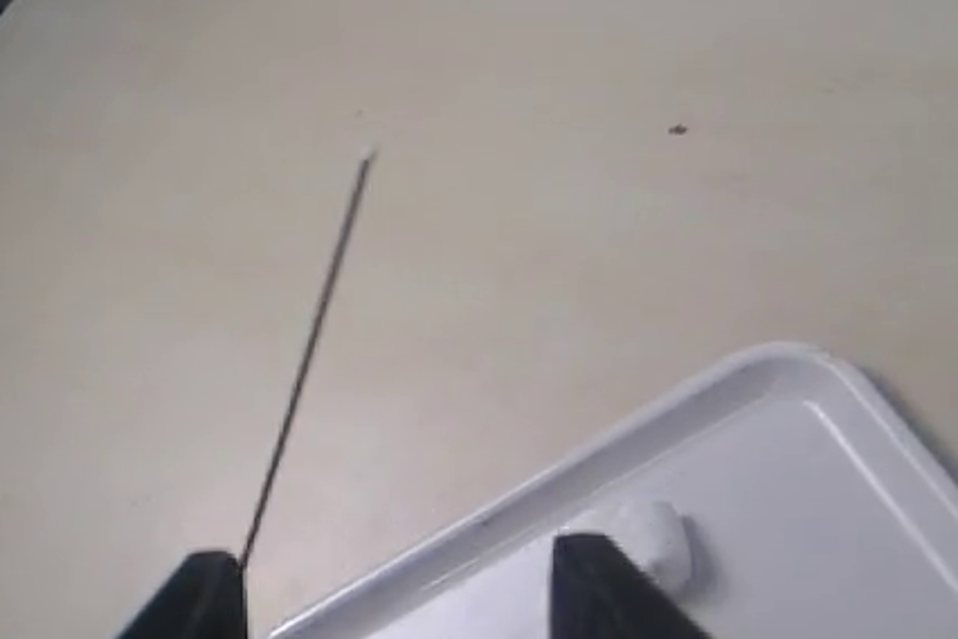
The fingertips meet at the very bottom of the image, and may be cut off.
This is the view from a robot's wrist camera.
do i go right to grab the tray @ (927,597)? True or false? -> True.
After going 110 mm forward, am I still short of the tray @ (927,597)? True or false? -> True.
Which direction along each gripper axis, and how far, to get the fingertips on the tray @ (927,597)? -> Right by 167 mm, then down by 125 mm, then forward by 190 mm.
